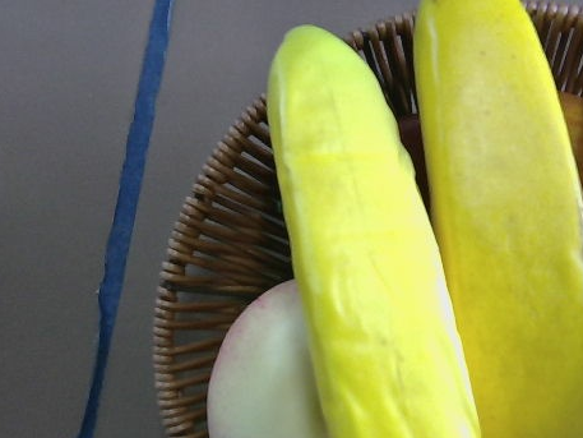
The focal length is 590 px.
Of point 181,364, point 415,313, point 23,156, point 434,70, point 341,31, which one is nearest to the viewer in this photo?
point 415,313

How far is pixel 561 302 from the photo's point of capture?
0.446 feet

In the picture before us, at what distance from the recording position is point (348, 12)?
0.251 meters

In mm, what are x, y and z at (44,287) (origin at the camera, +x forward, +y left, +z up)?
(267, 109, -30)

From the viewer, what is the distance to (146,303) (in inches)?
10.19

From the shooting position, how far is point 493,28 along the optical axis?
150 mm

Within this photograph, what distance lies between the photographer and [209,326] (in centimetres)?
22.2

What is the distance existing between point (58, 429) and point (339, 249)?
18.9cm

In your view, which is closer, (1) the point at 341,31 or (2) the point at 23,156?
(1) the point at 341,31

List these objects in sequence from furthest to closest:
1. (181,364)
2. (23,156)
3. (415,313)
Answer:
(23,156)
(181,364)
(415,313)

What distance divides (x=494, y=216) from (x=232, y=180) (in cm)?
10.4

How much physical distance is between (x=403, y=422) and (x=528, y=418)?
1.32 inches

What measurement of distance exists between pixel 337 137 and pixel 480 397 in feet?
0.234

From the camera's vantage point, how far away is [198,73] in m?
0.261

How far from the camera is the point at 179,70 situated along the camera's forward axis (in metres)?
0.262

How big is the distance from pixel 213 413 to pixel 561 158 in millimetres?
122

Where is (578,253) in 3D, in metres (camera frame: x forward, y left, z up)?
(0.137, -0.068, -0.008)

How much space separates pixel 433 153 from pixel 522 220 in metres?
0.027

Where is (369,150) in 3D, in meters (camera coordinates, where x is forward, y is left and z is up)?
(0.145, -0.019, 0.017)

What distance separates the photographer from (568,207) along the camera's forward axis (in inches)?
5.45

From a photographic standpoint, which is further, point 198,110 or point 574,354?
point 198,110

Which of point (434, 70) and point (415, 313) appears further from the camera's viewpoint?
point (434, 70)

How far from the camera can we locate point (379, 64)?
0.209 m
